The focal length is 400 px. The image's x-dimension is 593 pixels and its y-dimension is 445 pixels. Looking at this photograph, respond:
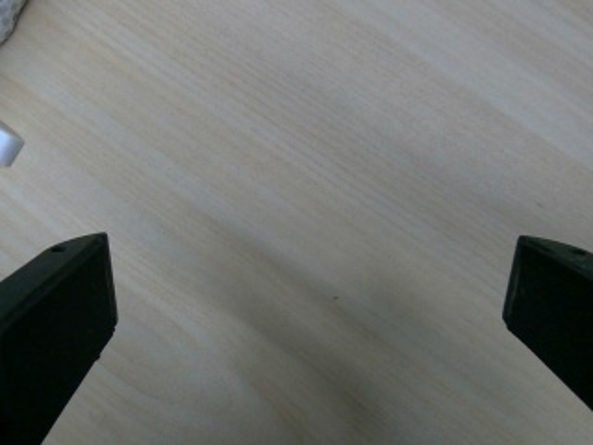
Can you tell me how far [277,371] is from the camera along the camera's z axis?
132 millimetres

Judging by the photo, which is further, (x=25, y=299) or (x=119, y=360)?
(x=119, y=360)

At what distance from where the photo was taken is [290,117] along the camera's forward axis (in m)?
0.134

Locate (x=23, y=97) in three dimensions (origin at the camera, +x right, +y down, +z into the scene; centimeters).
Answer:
(-9.5, -4.4, 13.4)

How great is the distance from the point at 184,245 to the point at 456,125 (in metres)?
0.098

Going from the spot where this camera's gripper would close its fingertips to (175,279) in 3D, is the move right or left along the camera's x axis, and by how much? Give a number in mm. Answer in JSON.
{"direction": "left", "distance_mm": 43}

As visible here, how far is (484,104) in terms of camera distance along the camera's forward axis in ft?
0.438

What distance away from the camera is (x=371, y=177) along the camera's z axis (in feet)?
0.437

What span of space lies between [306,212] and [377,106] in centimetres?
4.2

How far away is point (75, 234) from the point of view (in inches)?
5.24

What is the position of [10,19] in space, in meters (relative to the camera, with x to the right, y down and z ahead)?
(-0.097, -0.069, 0.131)

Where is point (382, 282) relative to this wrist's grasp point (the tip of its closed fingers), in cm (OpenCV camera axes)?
(2.5, 1.3, 2.0)

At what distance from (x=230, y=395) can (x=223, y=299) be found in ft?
0.105

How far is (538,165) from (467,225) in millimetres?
29

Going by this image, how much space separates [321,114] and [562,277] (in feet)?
0.275

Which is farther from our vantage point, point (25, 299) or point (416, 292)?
point (416, 292)

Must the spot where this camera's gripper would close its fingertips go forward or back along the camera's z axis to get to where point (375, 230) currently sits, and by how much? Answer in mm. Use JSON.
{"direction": "forward", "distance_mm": 20}

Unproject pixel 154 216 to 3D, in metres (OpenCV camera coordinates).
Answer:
(-0.048, -0.002, 0.133)

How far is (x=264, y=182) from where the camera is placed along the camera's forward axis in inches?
5.25

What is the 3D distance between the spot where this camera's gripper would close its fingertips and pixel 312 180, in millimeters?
29

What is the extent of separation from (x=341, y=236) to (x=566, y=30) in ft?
0.321

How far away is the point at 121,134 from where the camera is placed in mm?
134

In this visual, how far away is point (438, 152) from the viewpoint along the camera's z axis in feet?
0.437

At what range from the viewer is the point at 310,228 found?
133 millimetres
